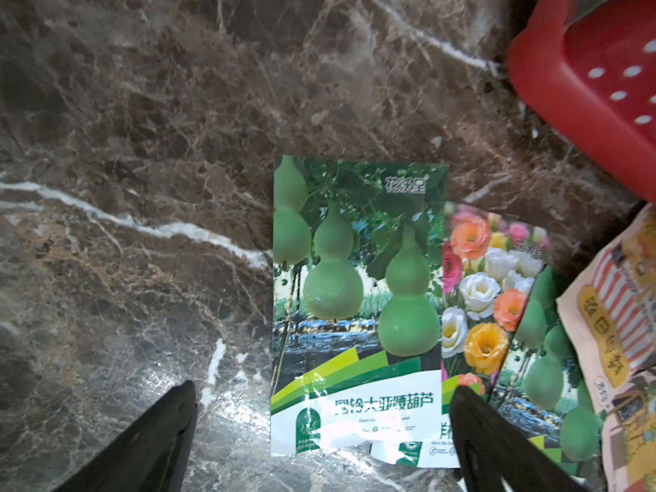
the spot at pixel (461, 245) vs the spot at pixel (297, 92), which is further away
1: the spot at pixel (297, 92)
2: the spot at pixel (461, 245)
2

the spot at pixel (334, 285) vs the spot at pixel (534, 230), which is further away
1: the spot at pixel (334, 285)
2: the spot at pixel (534, 230)
2

the spot at pixel (508, 38) vs the spot at pixel (583, 33), which is further away
1: the spot at pixel (508, 38)
2: the spot at pixel (583, 33)
1

Estimate the distance from the camera to the spot at pixel (446, 81).
1: 7.6 inches
2: 4.6 inches
1

What is the direct line distance between the spot at pixel (508, 38) and the spot at pixel (534, 230)?
1: 5.2 inches
2: 8.7 inches
1

